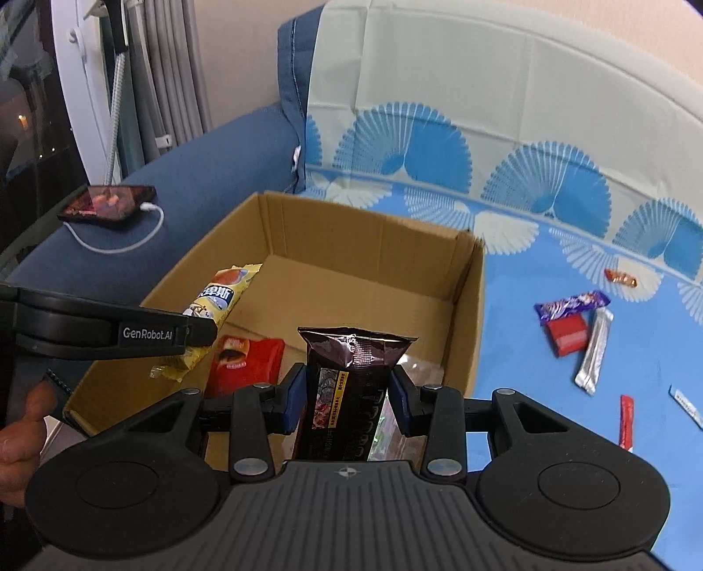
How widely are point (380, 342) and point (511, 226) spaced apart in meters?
0.531

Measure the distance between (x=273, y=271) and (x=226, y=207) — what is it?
127mm

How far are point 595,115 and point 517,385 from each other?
49.9 centimetres

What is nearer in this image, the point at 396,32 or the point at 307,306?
the point at 307,306

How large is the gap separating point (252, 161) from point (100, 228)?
281 millimetres

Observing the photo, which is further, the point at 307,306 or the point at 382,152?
the point at 382,152

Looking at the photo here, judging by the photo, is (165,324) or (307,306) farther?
(307,306)

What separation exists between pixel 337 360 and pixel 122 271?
31.2 centimetres

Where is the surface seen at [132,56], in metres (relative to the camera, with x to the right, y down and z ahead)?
(-0.508, -0.561, 0.487)

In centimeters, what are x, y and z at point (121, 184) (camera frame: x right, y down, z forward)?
(-34.3, -16.7, 38.8)

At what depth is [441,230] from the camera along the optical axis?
34.6cm

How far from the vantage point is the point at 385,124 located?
22.12 inches

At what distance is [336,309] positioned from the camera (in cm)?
39.8

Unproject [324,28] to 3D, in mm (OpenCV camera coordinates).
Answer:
(-46, -521, 484)

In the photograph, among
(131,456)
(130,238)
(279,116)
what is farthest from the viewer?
(279,116)

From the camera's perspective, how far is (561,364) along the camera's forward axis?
1.172 ft

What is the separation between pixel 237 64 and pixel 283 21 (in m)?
0.206

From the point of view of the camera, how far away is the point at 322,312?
39.5 centimetres

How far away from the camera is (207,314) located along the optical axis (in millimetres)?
212

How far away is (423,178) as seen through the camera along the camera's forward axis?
1.966 feet

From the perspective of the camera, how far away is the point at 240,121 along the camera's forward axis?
22.49 inches

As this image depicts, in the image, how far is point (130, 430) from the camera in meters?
0.065

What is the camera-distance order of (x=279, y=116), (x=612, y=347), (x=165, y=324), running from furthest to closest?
(x=279, y=116), (x=612, y=347), (x=165, y=324)
